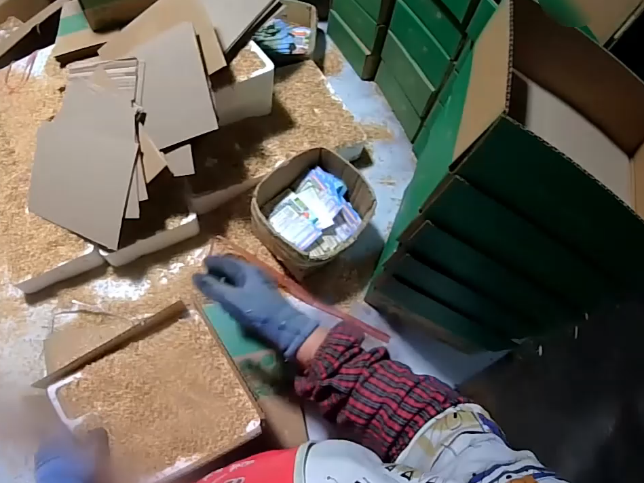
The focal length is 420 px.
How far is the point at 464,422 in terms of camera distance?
1.203ft

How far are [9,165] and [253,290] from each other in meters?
0.70

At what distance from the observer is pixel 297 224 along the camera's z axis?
28.50 inches

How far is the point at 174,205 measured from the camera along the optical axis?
2.270 feet

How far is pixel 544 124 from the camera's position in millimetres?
383

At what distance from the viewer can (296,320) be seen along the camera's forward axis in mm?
466

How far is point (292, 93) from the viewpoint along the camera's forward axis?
819 mm

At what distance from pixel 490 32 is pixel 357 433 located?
433 millimetres

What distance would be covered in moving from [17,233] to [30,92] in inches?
17.98

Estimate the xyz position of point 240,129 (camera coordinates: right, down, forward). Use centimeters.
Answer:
(-15.1, -21.8, 77.8)

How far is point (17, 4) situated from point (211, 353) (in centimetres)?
176.5

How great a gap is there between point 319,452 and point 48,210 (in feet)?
2.07

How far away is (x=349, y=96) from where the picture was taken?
93.5 cm

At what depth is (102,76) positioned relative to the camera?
1.974 ft

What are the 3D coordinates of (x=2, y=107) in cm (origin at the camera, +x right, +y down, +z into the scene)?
(-77.3, -36.6, 78.2)

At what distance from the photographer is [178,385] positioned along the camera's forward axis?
1.606 feet

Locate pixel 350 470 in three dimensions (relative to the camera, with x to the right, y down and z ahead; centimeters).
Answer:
(3.3, 18.2, 30.2)
